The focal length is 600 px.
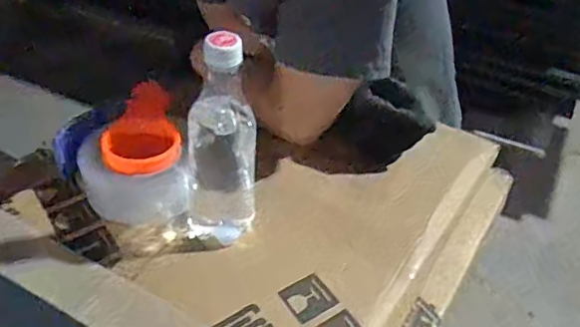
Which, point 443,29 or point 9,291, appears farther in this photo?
point 443,29

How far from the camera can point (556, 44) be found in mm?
1582

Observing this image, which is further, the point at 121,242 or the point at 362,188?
the point at 362,188

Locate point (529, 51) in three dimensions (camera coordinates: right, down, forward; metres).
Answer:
(0.657, -0.308, 1.633)

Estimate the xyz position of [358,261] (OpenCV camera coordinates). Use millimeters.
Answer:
(67, 96, 581)

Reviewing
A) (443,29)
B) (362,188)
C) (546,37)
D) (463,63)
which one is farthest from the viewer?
(463,63)

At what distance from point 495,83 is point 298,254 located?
53.48 inches

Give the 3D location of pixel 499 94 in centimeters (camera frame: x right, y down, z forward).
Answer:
(62.2, -20.5, 176.5)

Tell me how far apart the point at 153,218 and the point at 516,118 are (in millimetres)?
1424

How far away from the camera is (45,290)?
1.697 feet

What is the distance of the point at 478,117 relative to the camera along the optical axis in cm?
182.6

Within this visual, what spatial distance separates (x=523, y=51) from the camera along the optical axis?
1.650 m

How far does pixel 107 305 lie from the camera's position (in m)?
0.512

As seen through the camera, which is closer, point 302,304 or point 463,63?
point 302,304

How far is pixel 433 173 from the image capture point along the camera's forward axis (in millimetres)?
669

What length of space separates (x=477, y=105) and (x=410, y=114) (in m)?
1.265

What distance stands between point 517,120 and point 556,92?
17.0cm

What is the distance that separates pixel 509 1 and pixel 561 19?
14.0 cm

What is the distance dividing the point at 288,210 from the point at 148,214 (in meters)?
0.146

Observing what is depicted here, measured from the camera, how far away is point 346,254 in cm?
58.7

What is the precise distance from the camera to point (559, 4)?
152.2cm

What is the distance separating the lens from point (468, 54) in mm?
1789

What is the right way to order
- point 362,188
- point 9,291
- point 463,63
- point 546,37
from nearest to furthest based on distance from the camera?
point 9,291 → point 362,188 → point 546,37 → point 463,63
